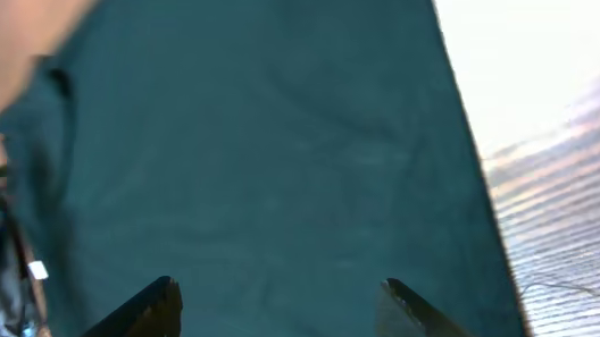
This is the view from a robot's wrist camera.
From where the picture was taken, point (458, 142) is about nineteen centimetres away.
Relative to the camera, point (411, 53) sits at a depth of nineteen centimetres.
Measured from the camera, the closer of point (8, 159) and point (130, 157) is point (130, 157).
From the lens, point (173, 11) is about twenty-seven centimetres away.
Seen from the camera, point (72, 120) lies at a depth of thirty-nine centimetres.
